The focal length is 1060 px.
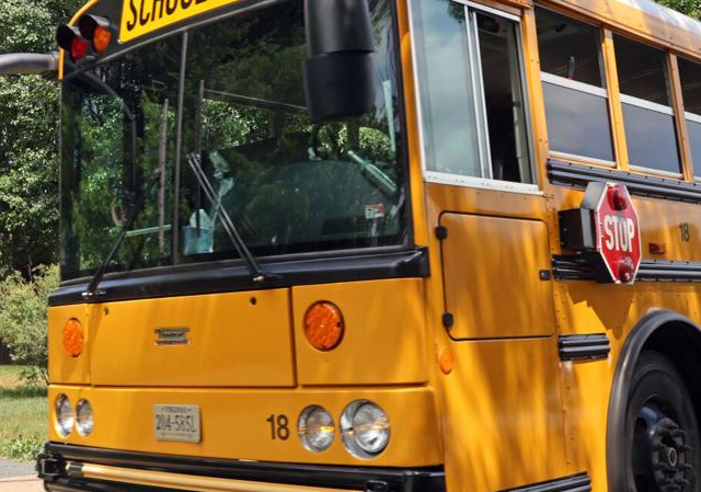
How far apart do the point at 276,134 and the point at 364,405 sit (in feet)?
3.96

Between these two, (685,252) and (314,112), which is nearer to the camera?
(314,112)

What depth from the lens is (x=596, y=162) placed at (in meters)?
5.09

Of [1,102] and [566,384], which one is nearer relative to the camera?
[566,384]

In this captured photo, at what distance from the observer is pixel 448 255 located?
13.4 feet

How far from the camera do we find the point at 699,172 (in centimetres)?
591

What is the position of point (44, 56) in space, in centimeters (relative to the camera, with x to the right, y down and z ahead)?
(-159, -99, 562)

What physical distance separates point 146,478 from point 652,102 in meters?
3.22

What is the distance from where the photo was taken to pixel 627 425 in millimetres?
4909

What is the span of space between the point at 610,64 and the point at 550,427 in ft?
6.46

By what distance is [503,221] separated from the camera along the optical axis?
439cm

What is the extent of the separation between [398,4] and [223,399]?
1749 mm

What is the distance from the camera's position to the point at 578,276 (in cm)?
475

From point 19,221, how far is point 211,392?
19198mm

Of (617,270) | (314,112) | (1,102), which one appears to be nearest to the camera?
(314,112)

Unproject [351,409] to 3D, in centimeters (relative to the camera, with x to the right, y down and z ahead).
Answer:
(0, 61, 401)

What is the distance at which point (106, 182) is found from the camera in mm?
5154

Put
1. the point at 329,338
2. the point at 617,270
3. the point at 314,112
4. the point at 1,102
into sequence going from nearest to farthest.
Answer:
the point at 314,112 → the point at 329,338 → the point at 617,270 → the point at 1,102

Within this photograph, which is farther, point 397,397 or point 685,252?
point 685,252

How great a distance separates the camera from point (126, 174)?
503 cm

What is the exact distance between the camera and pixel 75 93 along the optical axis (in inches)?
215

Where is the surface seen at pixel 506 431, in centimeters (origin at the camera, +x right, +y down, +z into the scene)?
(62, 74, 421)

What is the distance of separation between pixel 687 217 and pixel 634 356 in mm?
1117
